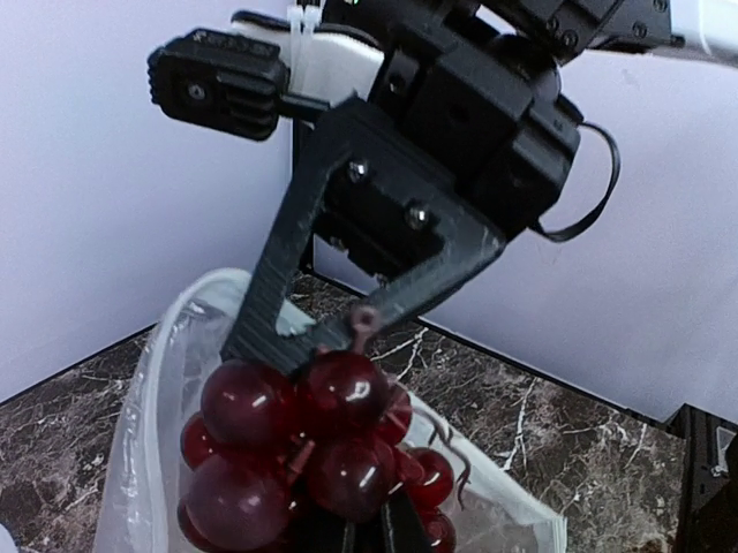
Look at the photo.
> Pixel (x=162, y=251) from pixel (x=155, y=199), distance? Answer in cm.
Roughly 8 cm
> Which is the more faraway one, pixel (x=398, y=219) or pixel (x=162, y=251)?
Pixel (x=162, y=251)
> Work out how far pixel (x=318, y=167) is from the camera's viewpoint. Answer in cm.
Roughly 10 cm
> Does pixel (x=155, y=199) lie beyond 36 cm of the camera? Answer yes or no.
Yes
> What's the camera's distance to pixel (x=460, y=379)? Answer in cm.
Roughly 48 cm
